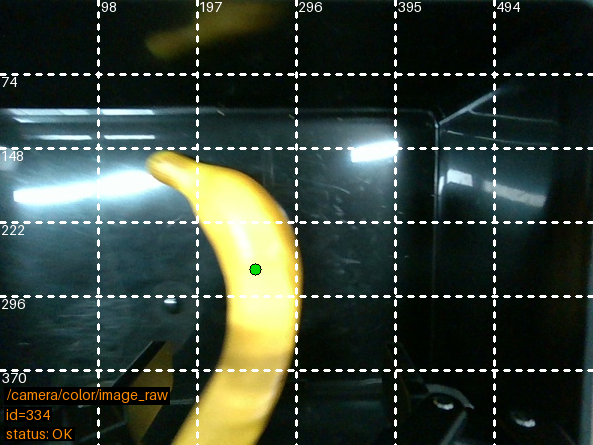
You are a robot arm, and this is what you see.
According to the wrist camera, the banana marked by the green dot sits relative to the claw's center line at 4.3 centimetres up.
